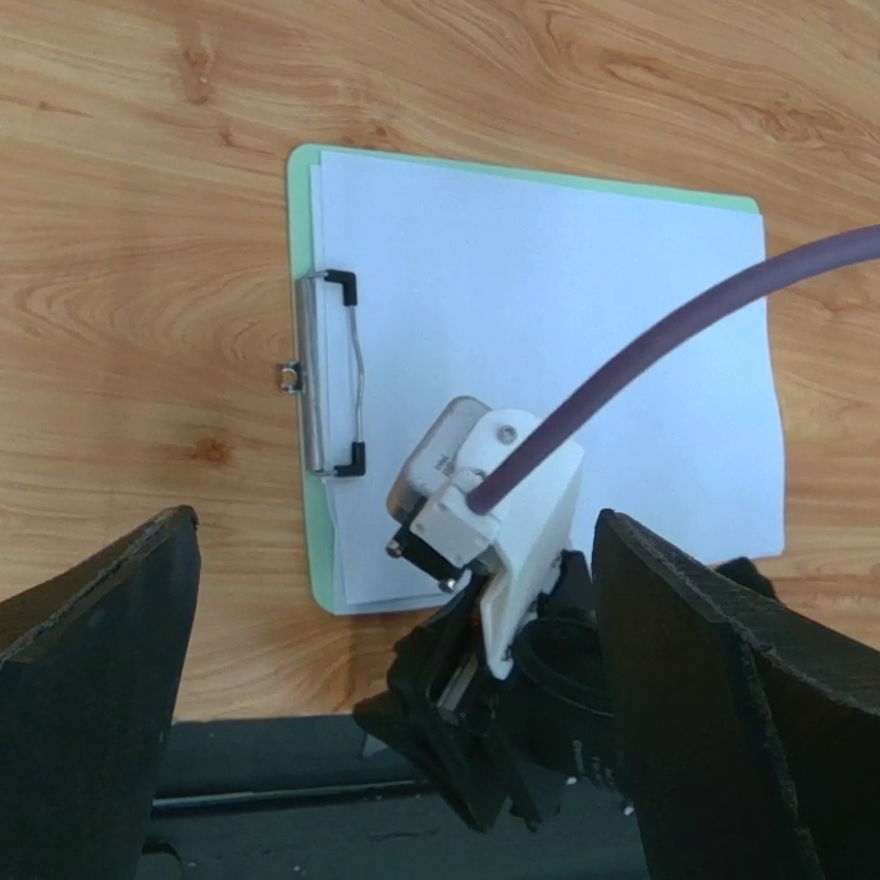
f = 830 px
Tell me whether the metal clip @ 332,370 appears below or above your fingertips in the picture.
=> above
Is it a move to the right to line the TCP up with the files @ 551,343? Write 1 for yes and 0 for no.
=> 1
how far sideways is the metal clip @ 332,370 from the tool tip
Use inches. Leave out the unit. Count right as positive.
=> -1.3
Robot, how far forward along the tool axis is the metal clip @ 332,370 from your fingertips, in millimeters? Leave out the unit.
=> 188
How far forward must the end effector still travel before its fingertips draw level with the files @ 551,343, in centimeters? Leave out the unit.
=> 24.0
